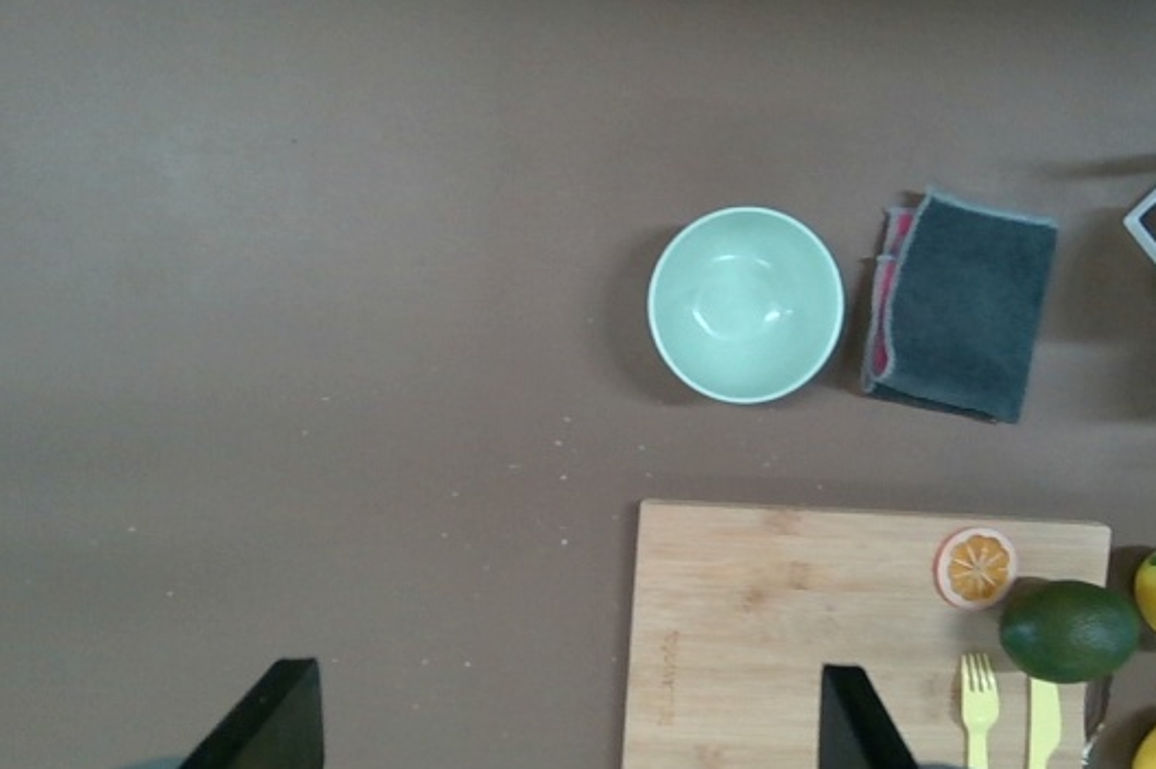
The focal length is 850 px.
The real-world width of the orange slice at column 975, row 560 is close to 56 mm.
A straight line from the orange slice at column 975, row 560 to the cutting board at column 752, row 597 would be 154 mm long.
